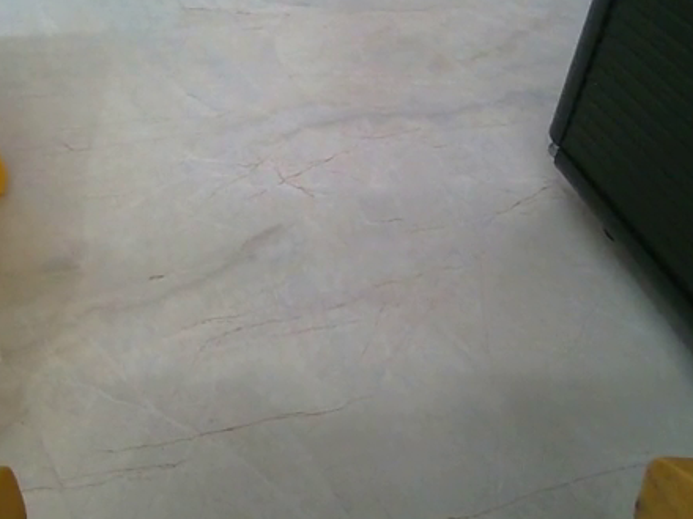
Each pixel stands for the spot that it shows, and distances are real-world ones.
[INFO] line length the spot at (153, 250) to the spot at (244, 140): 2.5 inches
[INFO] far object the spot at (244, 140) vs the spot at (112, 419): the spot at (244, 140)
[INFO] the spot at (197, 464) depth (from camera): 6.2 inches
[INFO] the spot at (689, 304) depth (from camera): 6.8 inches
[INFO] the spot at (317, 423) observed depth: 6.5 inches
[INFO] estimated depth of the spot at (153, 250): 8.0 inches
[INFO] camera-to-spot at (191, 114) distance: 9.9 inches
